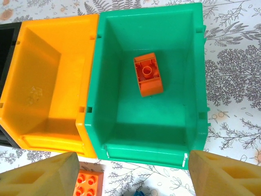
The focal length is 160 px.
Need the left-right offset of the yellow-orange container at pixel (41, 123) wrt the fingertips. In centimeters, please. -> Best guess: 14.4 cm left.
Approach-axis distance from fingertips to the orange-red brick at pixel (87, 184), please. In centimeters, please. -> Something like 7.3 cm.
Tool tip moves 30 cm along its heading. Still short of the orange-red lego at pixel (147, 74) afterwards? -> no
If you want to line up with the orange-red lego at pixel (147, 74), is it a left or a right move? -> I'd say right.
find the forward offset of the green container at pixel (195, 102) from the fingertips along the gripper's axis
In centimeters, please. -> It's 6.5 cm.
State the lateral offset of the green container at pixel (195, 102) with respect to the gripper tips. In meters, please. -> Roughly 0.061 m right.
